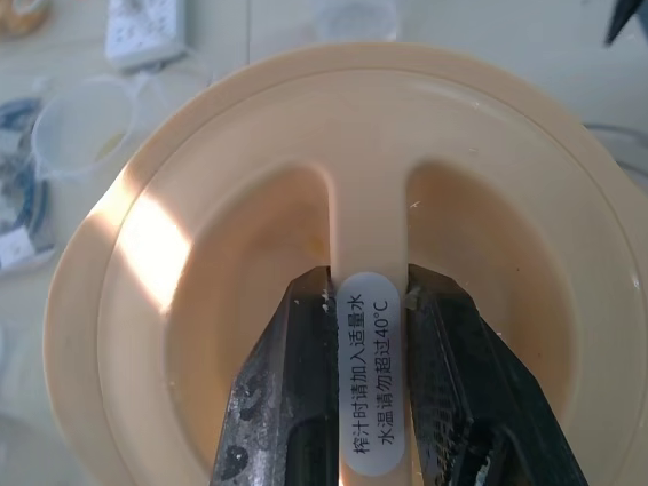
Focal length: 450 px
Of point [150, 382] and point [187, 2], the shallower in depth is point [150, 382].
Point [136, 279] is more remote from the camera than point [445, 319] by 0.9in.
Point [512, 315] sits 4.1in from the camera.
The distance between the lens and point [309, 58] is 4.1in.
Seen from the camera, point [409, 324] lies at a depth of 3.5in.
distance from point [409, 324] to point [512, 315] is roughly 1.3in
